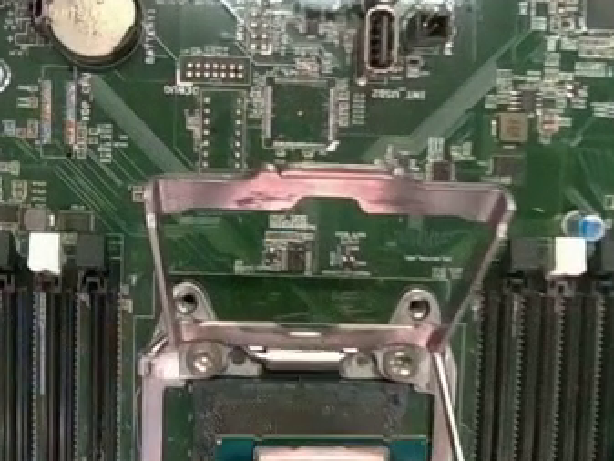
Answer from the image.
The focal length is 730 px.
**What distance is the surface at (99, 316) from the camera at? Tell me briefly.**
Depth: 17.0 centimetres.

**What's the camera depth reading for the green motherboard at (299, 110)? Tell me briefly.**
Looks like 17.5 centimetres.

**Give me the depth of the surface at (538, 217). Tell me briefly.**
I'd estimate 18.1 centimetres.

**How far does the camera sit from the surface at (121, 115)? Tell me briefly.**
It's about 17.2 centimetres away.

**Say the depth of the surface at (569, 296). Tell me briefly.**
Close to 17.7 centimetres.

